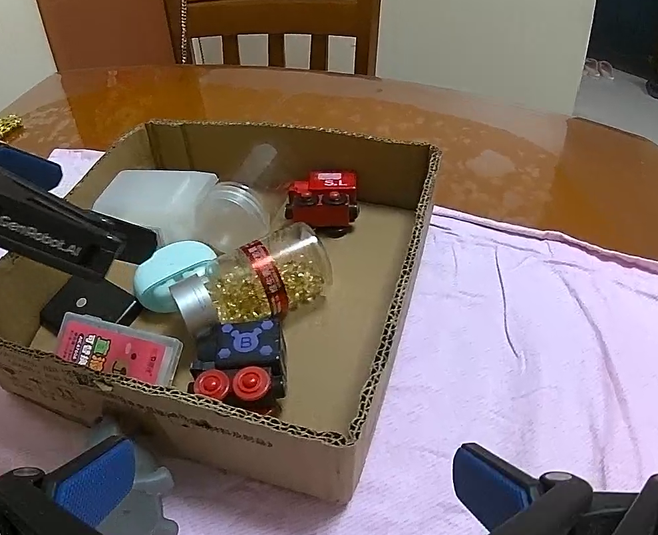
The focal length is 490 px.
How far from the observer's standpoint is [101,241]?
0.176 metres

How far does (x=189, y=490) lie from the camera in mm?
247

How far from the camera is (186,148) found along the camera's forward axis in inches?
16.26

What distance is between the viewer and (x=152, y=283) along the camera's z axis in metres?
0.305

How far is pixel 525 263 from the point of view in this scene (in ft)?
1.207

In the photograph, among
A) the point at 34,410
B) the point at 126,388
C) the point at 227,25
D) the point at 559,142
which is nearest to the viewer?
the point at 126,388

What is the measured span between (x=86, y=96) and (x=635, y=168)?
2.414 feet

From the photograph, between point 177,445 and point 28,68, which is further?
point 28,68

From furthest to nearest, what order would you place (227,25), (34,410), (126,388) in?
(227,25) > (34,410) > (126,388)

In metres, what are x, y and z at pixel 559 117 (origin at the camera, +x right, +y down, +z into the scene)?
(0.292, -0.197, 0.561)

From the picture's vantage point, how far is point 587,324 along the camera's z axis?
32.4 cm

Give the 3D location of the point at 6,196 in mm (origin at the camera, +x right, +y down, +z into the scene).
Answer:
(-113, -29, 148)

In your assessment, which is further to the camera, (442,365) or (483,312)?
(483,312)

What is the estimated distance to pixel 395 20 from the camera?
1921mm

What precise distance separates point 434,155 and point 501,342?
13.9 cm

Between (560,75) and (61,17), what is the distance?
1.948 m

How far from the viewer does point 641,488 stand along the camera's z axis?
0.759 feet

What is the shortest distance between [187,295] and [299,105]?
360 mm

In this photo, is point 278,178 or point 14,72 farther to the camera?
point 14,72

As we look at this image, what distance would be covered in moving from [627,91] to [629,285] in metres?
2.997

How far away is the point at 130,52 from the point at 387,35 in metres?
1.096

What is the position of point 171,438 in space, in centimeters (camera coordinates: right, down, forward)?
(-8.1, 8.7, 23.5)

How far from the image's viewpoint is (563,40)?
67.98 inches
